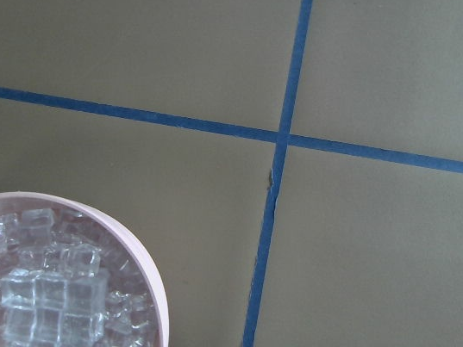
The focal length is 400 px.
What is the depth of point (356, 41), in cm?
36.2
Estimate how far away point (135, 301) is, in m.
0.300
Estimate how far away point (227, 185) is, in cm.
35.9
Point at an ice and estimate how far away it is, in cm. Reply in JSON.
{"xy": [51, 284], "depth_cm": 29.8}
